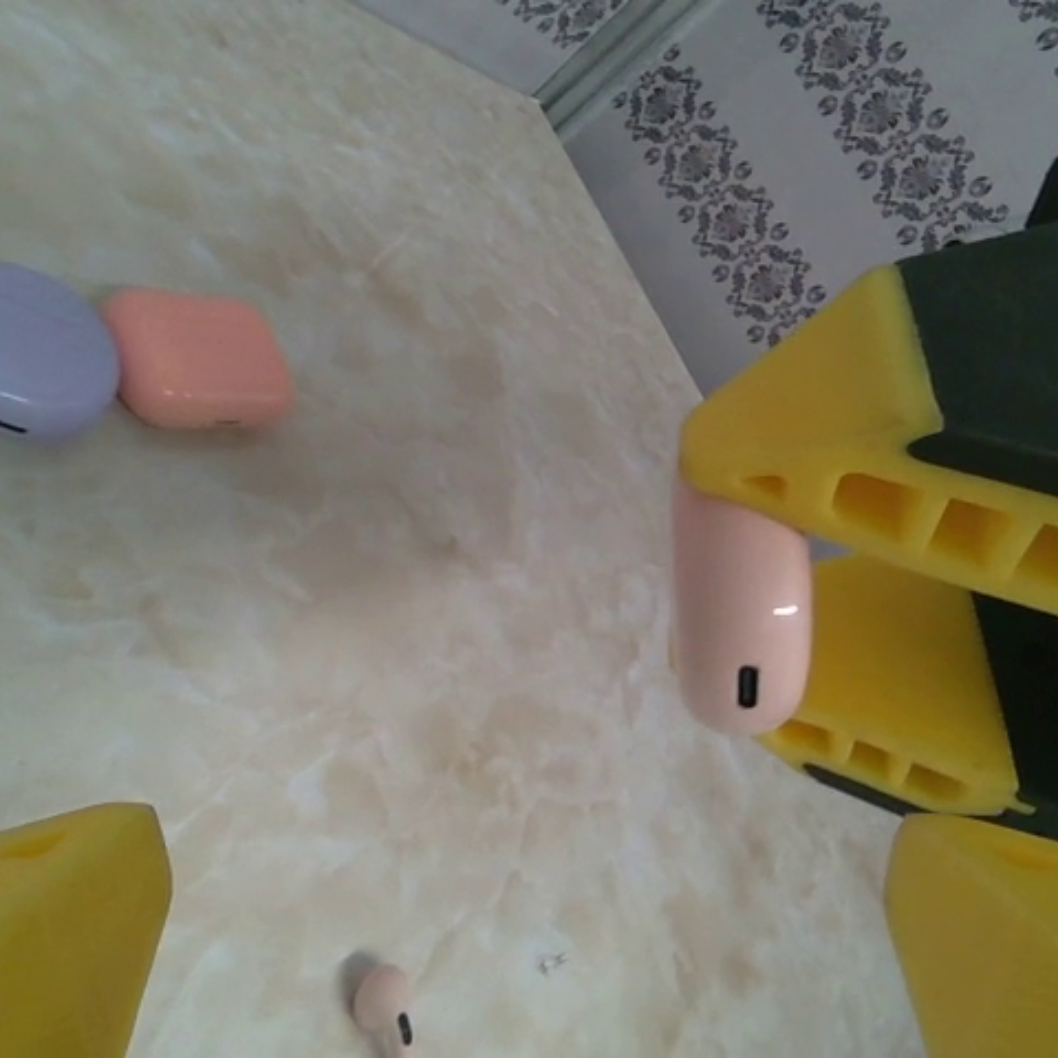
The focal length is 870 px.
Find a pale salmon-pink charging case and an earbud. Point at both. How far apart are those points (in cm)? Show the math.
Pale salmon-pink charging case: pixel (743, 585), depth ~ 12.5 cm
Earbud: pixel (382, 997), depth ~ 21.9 cm
Gap across the image ~ 12.9 cm
Depth gap = 21.9 - 12.5 = 9.4 cm
Total distance = sqrt(gap across the image**2 + depth gap**2) = sqrt(12.9**2 + 9.4**2) = 16.0 cm
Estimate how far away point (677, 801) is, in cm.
38.2
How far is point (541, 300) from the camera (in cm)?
52.4
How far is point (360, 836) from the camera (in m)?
0.249
